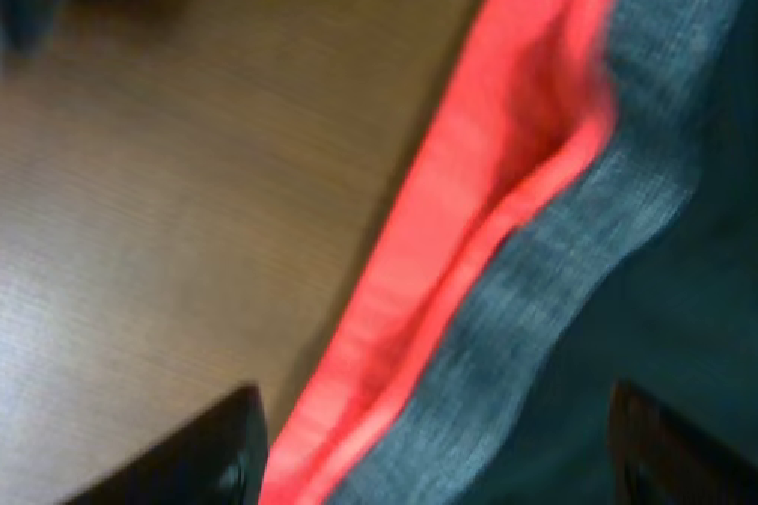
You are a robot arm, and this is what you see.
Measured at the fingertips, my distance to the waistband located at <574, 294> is 3.3 in.
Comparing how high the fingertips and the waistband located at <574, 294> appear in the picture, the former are lower.
